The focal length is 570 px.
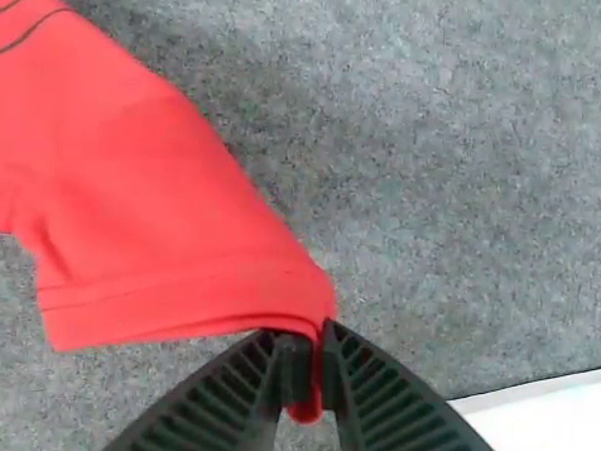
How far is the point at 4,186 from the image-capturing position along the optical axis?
7.66 inches

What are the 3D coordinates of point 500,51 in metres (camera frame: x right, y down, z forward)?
(0.115, -0.100, 0.321)

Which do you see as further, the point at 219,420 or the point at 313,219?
the point at 313,219

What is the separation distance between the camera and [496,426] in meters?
0.308

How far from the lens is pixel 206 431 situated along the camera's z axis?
9.6 cm

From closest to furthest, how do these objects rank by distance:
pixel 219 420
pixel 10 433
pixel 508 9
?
pixel 219 420
pixel 10 433
pixel 508 9

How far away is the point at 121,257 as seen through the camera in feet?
0.549

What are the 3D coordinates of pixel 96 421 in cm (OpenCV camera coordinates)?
(-9.7, 9.4, 28.1)

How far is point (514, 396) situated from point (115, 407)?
0.699 ft

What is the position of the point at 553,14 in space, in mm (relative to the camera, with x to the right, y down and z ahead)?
(148, -124, 327)

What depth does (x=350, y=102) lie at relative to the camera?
30.5 centimetres

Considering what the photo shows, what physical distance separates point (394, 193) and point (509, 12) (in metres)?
0.126

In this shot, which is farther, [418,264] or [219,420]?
[418,264]

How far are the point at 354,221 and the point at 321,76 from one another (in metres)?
0.078

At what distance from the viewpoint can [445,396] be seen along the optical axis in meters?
0.315

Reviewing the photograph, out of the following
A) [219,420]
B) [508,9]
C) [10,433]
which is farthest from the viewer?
[508,9]

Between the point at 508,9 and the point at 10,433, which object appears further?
the point at 508,9

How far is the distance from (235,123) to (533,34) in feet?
0.593

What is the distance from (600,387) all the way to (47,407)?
0.976 feet

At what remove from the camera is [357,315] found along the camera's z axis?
30.5cm

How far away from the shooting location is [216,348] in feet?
0.945

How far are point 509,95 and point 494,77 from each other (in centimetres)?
1.4

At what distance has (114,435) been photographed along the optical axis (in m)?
0.283
